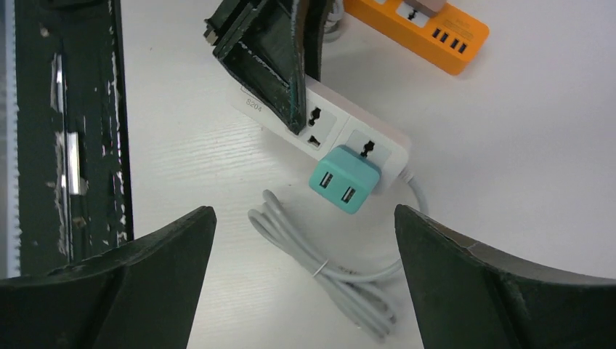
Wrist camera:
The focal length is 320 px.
If this image were shown on a transparent display and viewed from its back, is the orange socket strip at pixel [445, 38] to the left or right of the teal plug?

Left.

For a grab at the centre of this view, which way should the robot correct to get the orange socket strip at pixel [445, 38], left or right?

Right.

After exchanging the positions of the orange socket strip at pixel [445, 38] and the teal plug, would the camera see the teal plug as the more distant of the two?

Yes.

If pixels are streamed from the bottom row upward, does the orange socket strip at pixel [445, 38] arrive after the white power strip at pixel [343, 125]?

Yes.

